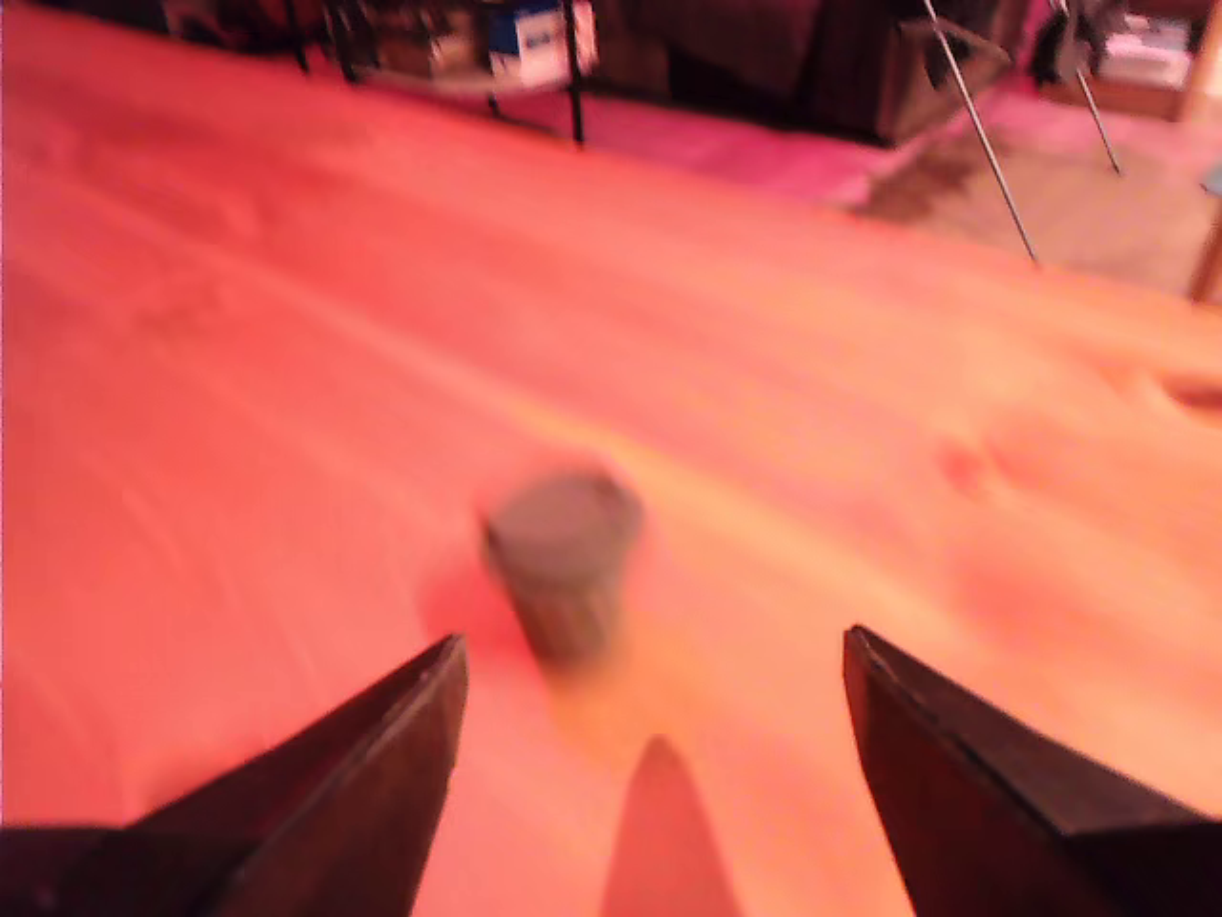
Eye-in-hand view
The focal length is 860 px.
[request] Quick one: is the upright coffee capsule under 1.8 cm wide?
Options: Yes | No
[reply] No
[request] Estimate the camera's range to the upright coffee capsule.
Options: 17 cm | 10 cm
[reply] 17 cm
